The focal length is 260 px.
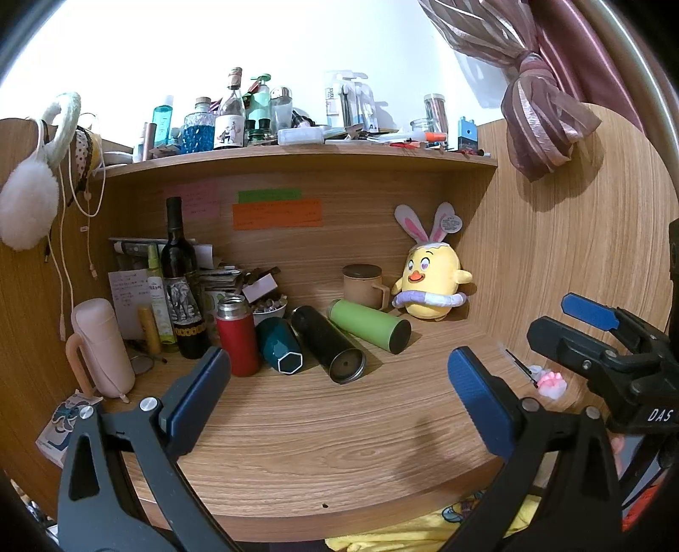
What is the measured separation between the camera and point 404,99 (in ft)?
1.869

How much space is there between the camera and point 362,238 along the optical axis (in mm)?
634

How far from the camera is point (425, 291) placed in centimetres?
53.6

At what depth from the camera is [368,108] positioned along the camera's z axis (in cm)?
50.8

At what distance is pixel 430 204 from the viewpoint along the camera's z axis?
2.101ft

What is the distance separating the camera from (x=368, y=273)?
576 millimetres

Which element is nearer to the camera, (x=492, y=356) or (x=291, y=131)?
(x=291, y=131)

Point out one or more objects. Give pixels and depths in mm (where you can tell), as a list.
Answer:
- wine bottle [180,280]: 382 mm
- wooden desk [318,433]: 279 mm
- shelf [297,155]: 361 mm
- yellow chick plush [433,283]: 531 mm
- red flask [238,336]: 366 mm
- pink flask [102,348]

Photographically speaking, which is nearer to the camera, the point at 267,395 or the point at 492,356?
the point at 267,395

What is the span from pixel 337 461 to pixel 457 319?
0.458 meters

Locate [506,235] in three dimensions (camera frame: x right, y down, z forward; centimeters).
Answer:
(32.6, -7.9, 42.2)

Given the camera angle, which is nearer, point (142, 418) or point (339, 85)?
point (142, 418)

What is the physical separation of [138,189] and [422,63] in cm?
83.5

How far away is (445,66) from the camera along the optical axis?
534 millimetres

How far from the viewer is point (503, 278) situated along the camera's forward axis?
443 mm

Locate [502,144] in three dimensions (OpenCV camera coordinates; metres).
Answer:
(0.320, -0.256, 0.386)

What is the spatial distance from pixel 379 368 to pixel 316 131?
38.2 cm

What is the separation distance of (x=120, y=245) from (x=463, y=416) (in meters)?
0.653
